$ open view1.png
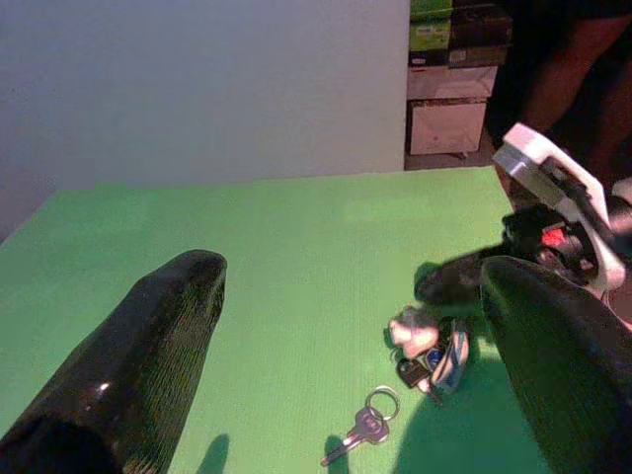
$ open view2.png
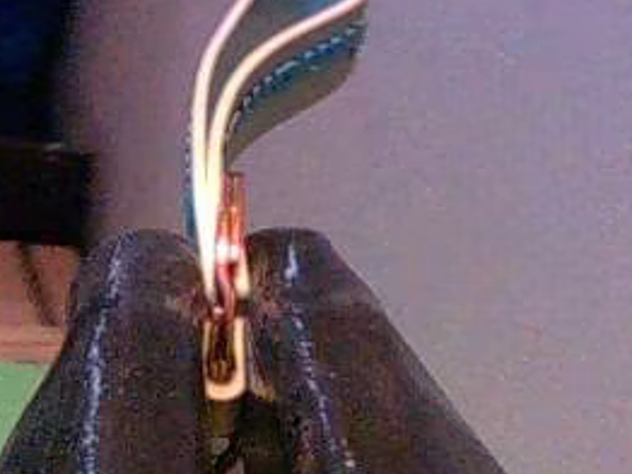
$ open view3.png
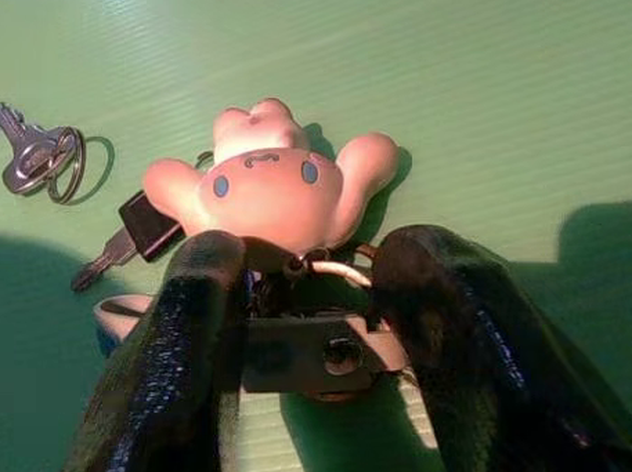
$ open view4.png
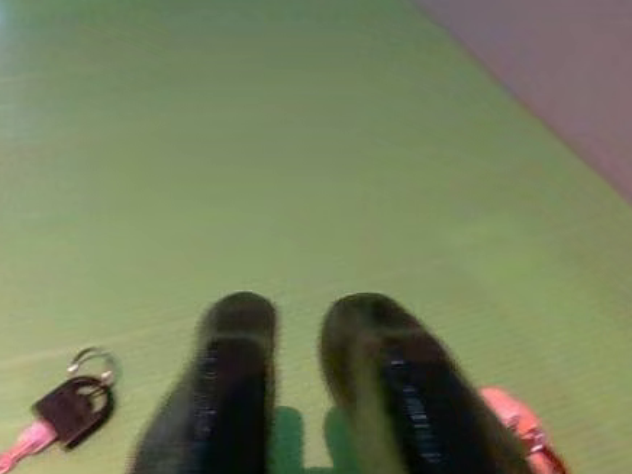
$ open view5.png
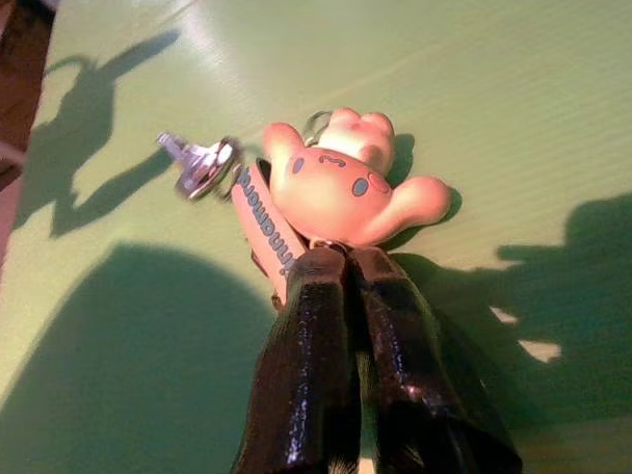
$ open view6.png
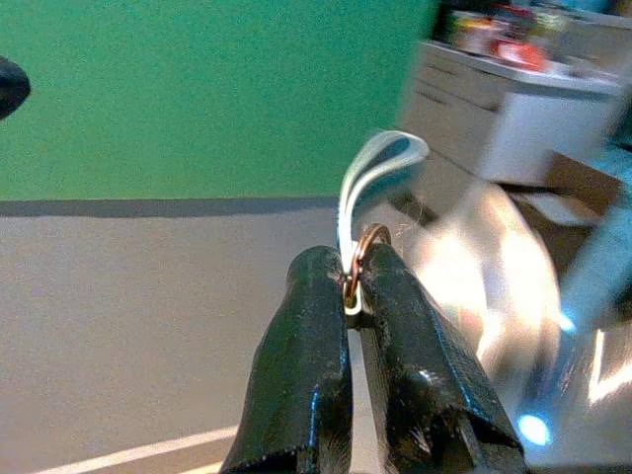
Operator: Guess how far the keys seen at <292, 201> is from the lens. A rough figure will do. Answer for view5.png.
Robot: 0.12 m
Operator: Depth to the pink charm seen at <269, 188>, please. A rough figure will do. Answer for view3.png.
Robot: 0.11 m
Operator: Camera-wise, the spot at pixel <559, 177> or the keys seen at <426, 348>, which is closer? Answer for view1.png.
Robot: The spot at pixel <559, 177>
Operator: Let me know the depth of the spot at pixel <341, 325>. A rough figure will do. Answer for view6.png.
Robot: 0.07 m
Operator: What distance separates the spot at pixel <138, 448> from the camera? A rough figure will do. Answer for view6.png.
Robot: 0.82 m
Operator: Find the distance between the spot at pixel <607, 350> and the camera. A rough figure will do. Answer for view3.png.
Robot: 0.10 m
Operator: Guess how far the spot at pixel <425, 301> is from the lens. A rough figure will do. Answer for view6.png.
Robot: 0.07 m
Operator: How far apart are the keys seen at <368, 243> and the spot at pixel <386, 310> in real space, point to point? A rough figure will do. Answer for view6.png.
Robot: 0.03 m
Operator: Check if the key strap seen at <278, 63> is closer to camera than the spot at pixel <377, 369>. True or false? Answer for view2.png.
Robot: False
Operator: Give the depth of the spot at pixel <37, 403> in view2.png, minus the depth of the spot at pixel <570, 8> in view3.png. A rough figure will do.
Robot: -0.06 m
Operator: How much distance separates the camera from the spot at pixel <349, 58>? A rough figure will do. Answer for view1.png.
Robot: 0.42 m
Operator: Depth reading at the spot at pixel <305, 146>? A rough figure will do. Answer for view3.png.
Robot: 0.13 m
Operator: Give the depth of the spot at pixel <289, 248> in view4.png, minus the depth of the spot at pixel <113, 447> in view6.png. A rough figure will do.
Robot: -0.59 m
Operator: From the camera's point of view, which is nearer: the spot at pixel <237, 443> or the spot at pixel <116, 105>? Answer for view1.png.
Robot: The spot at pixel <237, 443>
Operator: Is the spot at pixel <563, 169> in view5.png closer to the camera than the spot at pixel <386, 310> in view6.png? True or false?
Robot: False
